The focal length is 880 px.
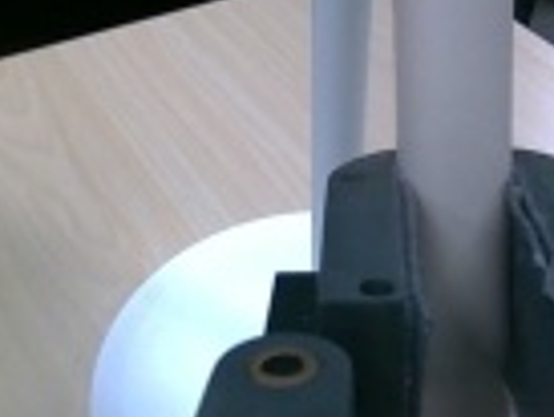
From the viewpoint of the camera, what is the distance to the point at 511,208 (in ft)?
0.30

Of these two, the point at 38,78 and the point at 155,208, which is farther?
the point at 38,78

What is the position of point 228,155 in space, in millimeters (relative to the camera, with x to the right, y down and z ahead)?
(-27, -32, 529)

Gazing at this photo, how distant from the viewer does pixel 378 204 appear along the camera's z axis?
9.1 centimetres

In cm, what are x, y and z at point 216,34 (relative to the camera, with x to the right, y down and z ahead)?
(-4.2, -12.6, 63.7)

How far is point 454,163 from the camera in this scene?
9.1cm

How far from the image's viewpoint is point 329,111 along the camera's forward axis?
0.29m

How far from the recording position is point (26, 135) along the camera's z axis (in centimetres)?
55.3

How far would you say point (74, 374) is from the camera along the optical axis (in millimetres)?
411

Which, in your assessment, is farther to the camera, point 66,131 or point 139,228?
point 66,131

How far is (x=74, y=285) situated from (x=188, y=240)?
6.1 centimetres

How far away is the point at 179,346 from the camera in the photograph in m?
0.41

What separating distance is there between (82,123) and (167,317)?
18.9cm

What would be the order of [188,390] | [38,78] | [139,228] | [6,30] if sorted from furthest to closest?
1. [6,30]
2. [38,78]
3. [139,228]
4. [188,390]

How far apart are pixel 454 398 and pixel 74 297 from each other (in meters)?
0.37

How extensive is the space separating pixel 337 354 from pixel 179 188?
44.1cm

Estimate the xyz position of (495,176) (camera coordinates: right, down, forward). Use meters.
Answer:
(0.024, -0.003, 0.093)

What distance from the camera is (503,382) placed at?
100 mm

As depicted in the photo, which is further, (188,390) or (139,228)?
(139,228)

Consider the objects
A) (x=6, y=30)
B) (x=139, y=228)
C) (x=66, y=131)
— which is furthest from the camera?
(x=6, y=30)

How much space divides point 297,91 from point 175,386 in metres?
0.25

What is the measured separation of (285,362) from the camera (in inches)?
2.87

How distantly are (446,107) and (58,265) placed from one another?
0.40m
